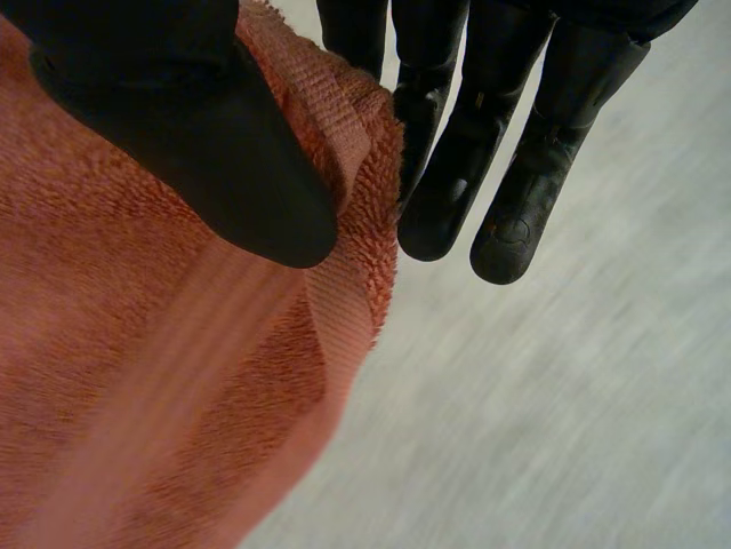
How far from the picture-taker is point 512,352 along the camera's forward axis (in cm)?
36.4

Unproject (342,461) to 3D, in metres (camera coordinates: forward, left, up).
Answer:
(0.351, 0.015, -0.149)

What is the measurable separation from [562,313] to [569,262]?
0.044 meters

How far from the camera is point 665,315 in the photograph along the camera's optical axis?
14.53 inches

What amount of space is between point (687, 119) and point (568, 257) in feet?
0.554

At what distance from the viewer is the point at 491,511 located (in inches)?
13.61

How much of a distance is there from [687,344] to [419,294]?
0.731ft

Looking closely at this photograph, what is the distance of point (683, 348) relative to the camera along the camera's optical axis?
0.365 metres

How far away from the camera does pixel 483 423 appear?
1.167 feet

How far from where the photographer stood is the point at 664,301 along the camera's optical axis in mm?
371

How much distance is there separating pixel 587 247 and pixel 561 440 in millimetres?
159

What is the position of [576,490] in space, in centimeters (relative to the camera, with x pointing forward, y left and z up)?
(34.8, -16.8, -17.1)

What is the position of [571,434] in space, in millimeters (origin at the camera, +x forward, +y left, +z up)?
(355, -167, -129)

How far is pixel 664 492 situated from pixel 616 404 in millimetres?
74

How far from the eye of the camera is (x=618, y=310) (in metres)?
0.370

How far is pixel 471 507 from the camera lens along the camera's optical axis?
1.136ft

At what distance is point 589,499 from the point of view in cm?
34.7

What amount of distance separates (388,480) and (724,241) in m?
0.344
